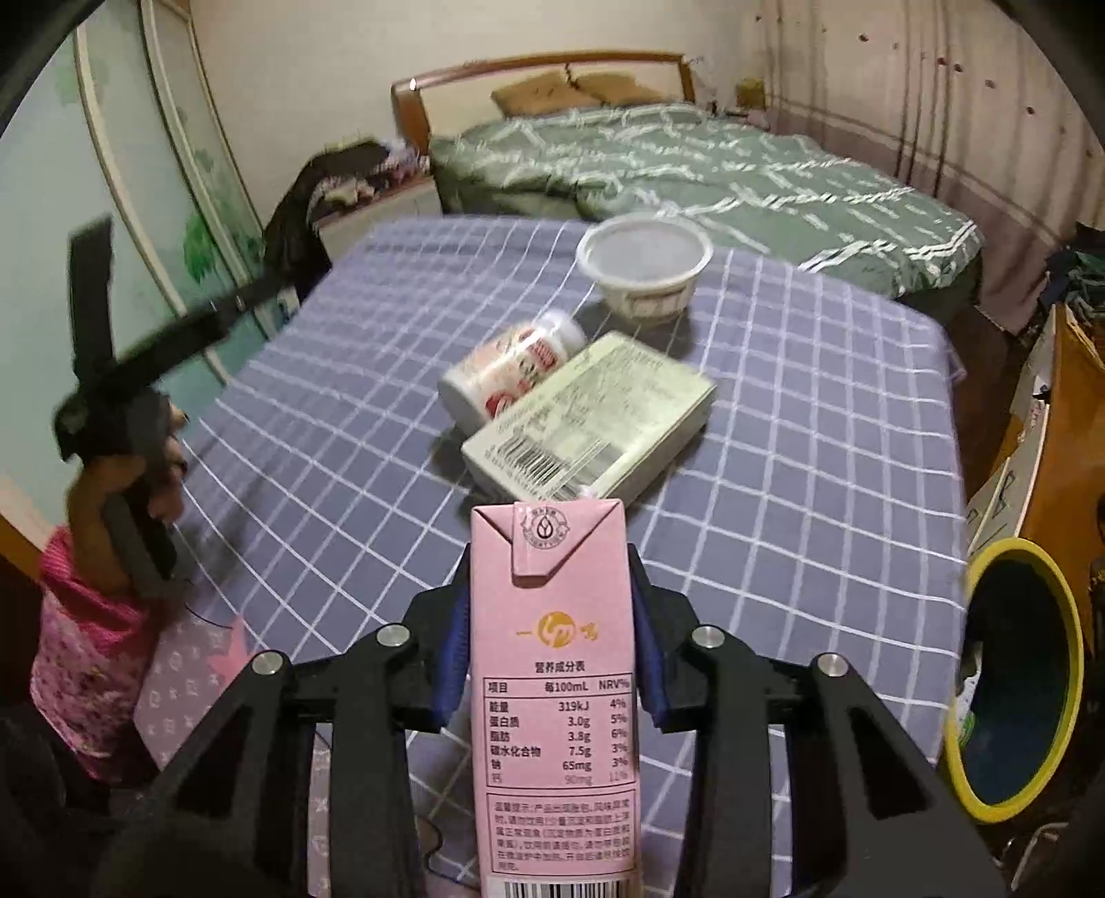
If you measured the small white bottle near (512, 367) with a tape, what would you get along its longest side, in metres?
Answer: Probably 0.091 m.
Report the depth value at the pink milk carton near (553, 691). (in metres)
Answer: The camera is 0.083 m from the pink milk carton near (553, 691).
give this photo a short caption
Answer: gripper holding a carton in a bedroom
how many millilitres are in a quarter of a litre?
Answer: a quarter of a litre is 250 millilitres.
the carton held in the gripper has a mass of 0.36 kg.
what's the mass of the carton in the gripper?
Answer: it has a mass of 0.36 kg.
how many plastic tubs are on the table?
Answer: just one
Quick one: depth of the pale green carton near (594, 422), in metres?
Answer: I'd estimate 0.207 m.
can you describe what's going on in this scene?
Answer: a black gripper is holding a drink carton over a table covered with a checked cloth, where a bottle, a box and a plastic tub are sitting. behind the table there's a bed with green bedding, and on the left a hand in a pink sleeve holds a black device.
